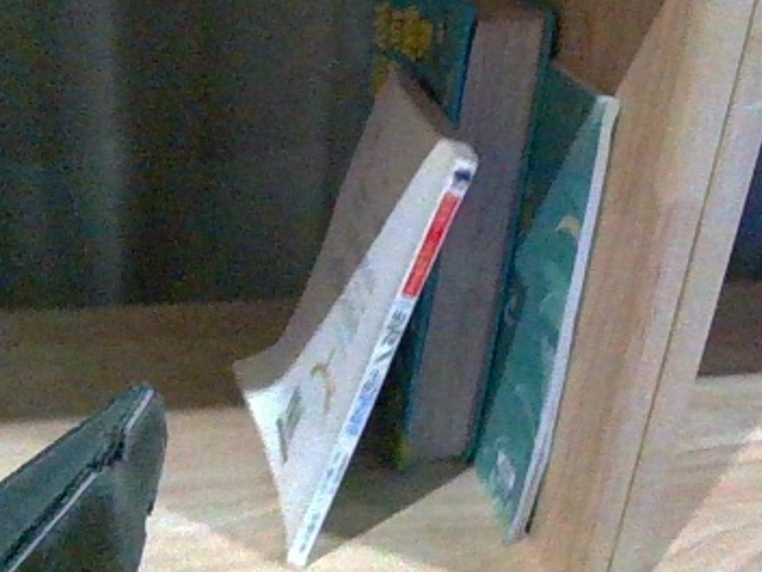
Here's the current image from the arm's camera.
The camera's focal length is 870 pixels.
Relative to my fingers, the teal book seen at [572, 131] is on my right.
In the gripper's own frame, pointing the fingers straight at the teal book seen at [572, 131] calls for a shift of 5.3cm right and 7.4cm down.
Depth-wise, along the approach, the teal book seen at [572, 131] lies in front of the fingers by 26.1cm.
